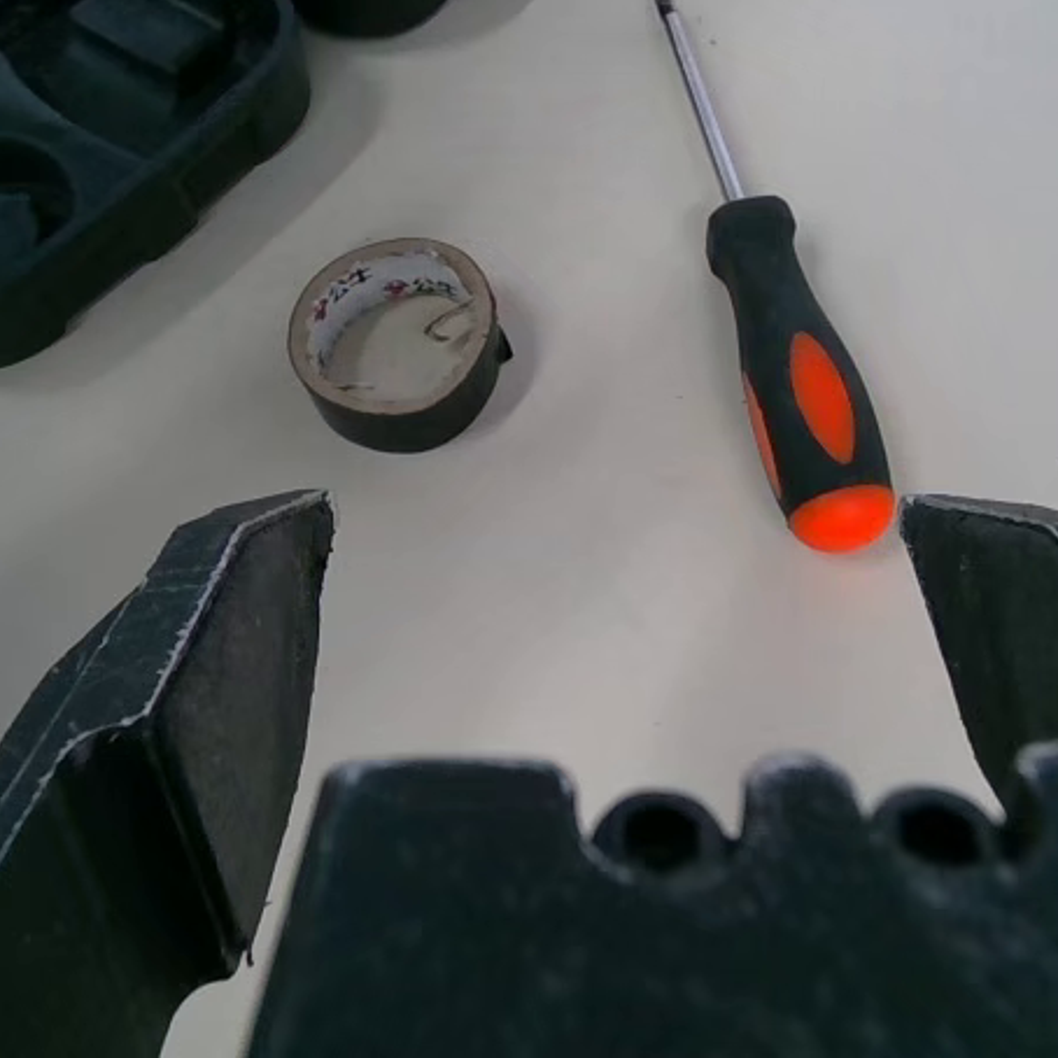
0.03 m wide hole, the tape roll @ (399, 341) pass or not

No

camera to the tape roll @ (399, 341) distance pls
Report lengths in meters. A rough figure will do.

0.23 m

